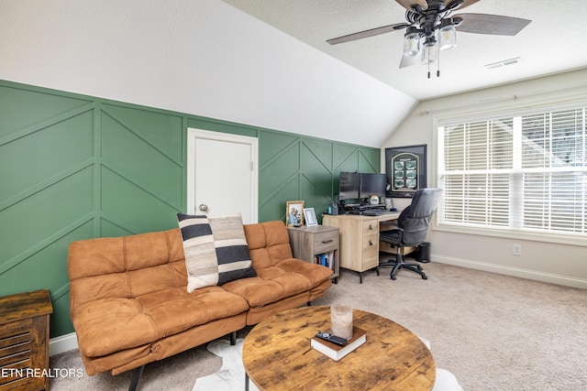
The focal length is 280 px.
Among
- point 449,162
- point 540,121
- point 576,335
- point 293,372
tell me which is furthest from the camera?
point 449,162

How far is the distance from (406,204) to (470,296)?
1.94 m

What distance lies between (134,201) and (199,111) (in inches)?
41.0

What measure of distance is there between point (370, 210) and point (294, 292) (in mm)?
2269

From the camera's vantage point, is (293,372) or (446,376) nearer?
(293,372)

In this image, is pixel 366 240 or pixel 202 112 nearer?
pixel 202 112

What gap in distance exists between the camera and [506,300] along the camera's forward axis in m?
2.98

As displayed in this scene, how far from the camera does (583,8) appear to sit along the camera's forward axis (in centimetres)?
215

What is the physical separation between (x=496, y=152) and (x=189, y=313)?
14.2ft

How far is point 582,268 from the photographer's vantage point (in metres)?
3.34

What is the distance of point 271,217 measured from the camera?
349 centimetres

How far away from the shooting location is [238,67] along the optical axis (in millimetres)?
2605

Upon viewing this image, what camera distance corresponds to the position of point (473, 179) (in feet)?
13.7

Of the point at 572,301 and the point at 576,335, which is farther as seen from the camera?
the point at 572,301

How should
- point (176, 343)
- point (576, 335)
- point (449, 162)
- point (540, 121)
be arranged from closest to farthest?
1. point (176, 343)
2. point (576, 335)
3. point (540, 121)
4. point (449, 162)

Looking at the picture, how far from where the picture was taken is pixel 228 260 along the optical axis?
235 cm

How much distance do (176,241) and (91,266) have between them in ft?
1.97

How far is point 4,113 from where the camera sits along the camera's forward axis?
189cm

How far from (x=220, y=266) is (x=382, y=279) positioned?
7.34 ft

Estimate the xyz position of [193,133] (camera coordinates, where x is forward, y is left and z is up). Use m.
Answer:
(2.77, 0.97, 0.61)

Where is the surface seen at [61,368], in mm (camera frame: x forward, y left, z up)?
(1878, 1528, -1143)

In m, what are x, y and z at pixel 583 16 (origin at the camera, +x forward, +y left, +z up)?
(2.26, -2.30, 1.42)

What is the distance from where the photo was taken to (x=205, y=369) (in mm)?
1844
